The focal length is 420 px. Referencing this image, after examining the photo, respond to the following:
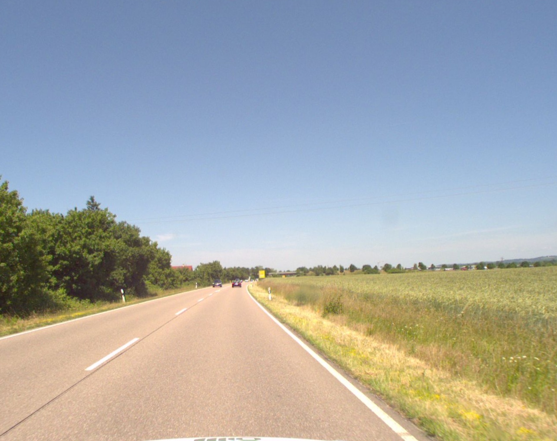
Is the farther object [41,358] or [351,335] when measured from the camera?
[351,335]

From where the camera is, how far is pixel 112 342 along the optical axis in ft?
32.5

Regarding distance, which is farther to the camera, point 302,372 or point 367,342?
point 367,342

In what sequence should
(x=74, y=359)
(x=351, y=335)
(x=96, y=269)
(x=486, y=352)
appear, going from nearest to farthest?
1. (x=74, y=359)
2. (x=486, y=352)
3. (x=351, y=335)
4. (x=96, y=269)

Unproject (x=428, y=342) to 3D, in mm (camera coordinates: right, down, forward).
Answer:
(3472, 2846, 10182)

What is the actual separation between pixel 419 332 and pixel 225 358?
17.3 feet

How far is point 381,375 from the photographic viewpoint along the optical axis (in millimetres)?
6195

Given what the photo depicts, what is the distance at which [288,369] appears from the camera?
6.93 m

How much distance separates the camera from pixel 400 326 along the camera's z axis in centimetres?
1230

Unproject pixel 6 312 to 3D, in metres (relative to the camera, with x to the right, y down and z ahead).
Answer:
(-13.54, 4.41, 18.92)

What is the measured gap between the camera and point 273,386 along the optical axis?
5.87 metres

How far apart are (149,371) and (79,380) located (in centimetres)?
116

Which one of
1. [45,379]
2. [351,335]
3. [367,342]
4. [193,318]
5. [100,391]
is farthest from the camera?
[193,318]

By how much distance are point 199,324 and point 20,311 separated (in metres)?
11.6

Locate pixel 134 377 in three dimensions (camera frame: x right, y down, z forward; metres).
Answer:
(-2.30, 2.46, 6.22)

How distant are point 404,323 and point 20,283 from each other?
59.3 ft

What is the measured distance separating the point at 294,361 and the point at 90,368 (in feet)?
12.2

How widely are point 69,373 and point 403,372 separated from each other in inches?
217

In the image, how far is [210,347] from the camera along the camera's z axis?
914 cm

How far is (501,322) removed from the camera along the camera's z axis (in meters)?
12.2

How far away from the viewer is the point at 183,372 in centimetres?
659

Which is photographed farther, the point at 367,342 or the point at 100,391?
the point at 367,342

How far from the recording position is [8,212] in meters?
18.2
